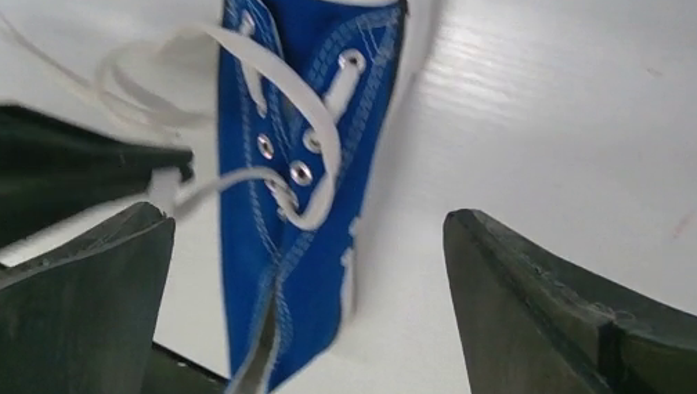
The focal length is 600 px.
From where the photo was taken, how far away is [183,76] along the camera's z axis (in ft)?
1.00

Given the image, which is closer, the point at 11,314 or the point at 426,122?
the point at 11,314

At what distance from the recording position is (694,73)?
221mm

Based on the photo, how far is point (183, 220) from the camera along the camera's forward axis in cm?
35.2

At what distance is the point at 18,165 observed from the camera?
177mm

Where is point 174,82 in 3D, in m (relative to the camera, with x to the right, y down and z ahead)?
(-0.092, -0.061, 0.308)

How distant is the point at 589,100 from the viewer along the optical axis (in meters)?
0.24

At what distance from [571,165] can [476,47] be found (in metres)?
0.06

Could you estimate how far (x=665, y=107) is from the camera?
23.0 centimetres

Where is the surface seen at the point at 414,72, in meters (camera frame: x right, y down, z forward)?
(0.027, -0.052, 0.246)

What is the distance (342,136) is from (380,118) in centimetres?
1.9

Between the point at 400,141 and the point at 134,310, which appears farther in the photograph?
the point at 400,141

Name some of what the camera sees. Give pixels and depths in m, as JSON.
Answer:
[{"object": "shoe", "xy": [293, 256], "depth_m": 0.268}]

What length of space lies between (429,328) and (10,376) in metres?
0.27

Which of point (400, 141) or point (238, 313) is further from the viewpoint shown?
point (238, 313)

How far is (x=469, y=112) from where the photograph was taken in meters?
0.26

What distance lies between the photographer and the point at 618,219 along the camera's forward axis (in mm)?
257

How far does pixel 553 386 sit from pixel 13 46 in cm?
36.2
